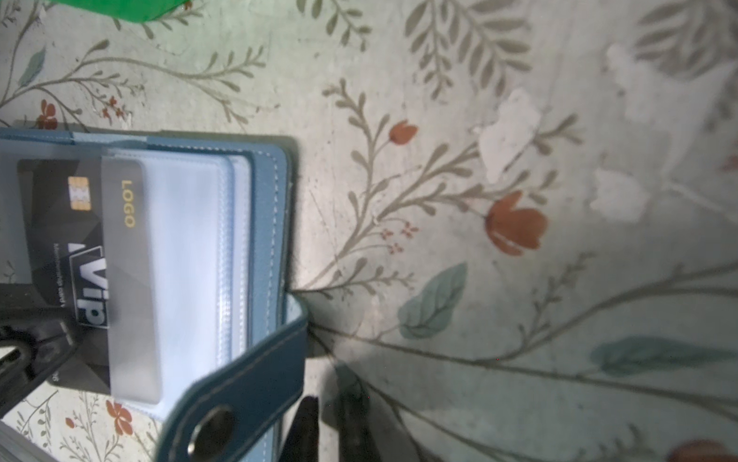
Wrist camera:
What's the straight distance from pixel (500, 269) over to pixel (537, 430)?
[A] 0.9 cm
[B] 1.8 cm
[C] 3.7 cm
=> C
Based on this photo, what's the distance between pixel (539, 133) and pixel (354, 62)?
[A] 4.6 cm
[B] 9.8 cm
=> A
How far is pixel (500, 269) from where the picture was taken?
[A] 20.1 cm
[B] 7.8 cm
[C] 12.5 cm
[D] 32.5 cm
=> B
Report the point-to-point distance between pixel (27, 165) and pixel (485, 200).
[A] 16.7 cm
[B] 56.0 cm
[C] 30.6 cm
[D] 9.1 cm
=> A
